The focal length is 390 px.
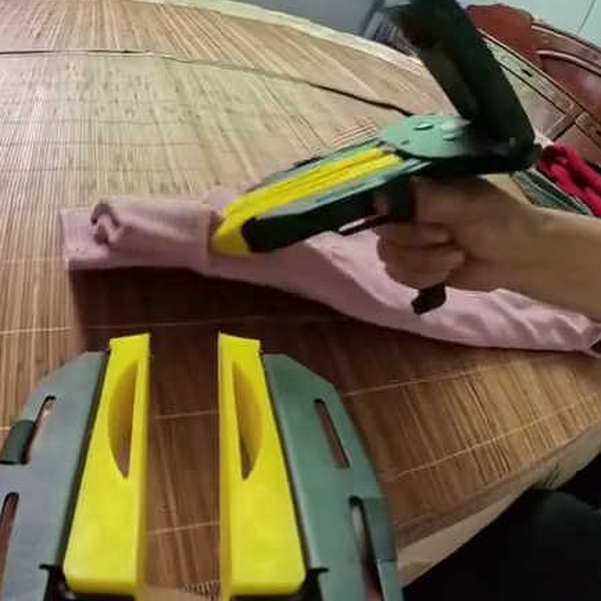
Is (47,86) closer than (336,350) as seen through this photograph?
No

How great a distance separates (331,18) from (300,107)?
2.860 metres

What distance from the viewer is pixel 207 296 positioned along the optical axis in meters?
0.375

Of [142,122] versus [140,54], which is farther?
[140,54]

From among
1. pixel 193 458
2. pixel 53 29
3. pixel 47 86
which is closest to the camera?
pixel 193 458

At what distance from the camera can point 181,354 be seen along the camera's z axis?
32.1 centimetres

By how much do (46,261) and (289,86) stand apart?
0.821m

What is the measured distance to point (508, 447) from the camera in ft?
1.394

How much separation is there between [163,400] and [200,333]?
7.7 centimetres

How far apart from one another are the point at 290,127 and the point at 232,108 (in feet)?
0.386

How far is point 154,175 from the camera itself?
0.478 meters

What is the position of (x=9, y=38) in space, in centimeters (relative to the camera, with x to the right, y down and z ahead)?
(-65.2, -69.8, 67.2)

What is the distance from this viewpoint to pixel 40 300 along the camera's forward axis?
294mm

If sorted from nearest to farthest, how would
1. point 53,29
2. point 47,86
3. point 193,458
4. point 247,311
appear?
1. point 193,458
2. point 247,311
3. point 47,86
4. point 53,29

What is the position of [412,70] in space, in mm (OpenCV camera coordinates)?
(711, -1300, 2072)

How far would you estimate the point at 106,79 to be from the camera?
63.3cm

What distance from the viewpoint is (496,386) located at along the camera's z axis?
0.483 metres

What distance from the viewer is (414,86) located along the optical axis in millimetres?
1665

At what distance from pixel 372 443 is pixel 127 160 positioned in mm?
459

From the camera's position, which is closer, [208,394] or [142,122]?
[208,394]

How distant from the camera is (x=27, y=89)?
1.725 feet

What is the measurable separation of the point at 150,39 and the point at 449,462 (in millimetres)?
1142

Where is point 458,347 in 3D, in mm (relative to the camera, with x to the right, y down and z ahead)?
(206, 55, 495)
